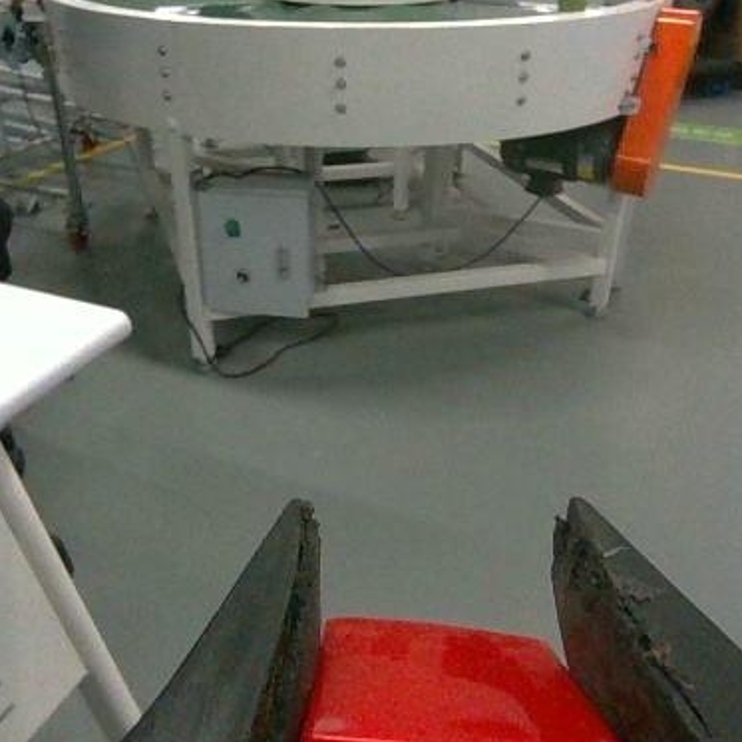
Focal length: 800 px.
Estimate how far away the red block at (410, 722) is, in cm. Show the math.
Physical size: about 2.9 cm
Edge pixels: (305, 722), (605, 722)
Size in pixels = 605 - 305 = 300 px
Distance = focal length * physical size / size in pixels = 800 * 2.9 / 300 = 7.7 cm
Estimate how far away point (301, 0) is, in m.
2.091
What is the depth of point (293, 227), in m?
1.848
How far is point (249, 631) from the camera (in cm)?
7.5
